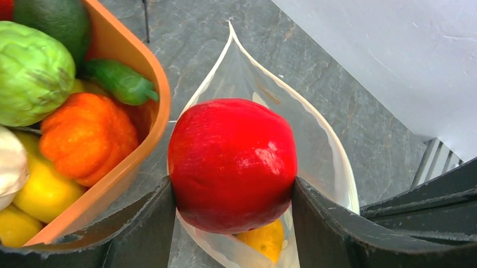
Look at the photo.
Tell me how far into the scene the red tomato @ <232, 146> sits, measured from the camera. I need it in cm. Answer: 12.6 cm from the camera.
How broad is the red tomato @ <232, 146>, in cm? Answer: That'd be about 6.3 cm.
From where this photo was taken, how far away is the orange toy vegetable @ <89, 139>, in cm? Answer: Estimated at 21.7 cm.
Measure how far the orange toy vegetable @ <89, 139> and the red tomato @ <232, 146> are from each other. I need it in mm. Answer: About 146 mm.
